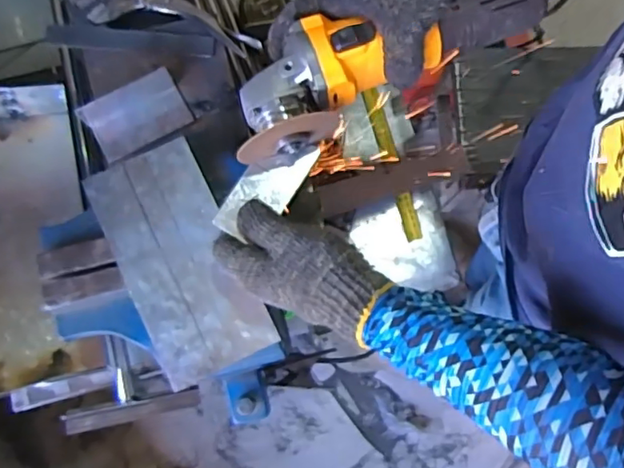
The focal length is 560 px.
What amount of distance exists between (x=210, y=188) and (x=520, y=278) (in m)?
0.297

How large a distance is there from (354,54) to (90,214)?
11.13 inches

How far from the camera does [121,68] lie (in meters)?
0.621

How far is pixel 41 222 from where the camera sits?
2.450 ft

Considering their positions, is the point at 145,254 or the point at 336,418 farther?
the point at 336,418

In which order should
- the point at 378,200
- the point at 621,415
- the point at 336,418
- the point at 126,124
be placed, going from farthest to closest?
the point at 336,418, the point at 378,200, the point at 126,124, the point at 621,415

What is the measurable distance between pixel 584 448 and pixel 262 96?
320 millimetres

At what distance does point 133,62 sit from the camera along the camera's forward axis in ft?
2.031

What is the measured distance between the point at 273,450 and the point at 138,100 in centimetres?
86.8

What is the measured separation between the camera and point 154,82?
583 mm

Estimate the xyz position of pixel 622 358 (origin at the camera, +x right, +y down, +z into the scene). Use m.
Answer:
(0.179, 0.072, 0.322)

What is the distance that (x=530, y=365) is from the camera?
338mm

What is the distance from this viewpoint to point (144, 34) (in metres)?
0.619

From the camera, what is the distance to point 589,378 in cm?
32.0

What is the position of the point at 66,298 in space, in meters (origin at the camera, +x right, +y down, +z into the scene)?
(-0.213, 0.055, 0.497)

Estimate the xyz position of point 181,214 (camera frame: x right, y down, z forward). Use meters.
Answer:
(-0.116, -0.017, 0.505)

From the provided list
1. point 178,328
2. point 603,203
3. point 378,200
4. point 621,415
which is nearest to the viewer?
point 621,415

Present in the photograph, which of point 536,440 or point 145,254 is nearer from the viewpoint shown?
point 536,440

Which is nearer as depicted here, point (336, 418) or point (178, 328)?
point (178, 328)

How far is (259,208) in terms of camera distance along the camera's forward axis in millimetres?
454

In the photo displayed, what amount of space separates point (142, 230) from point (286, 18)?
0.721 ft

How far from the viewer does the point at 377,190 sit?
75.1 cm

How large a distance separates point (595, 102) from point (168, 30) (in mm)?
457
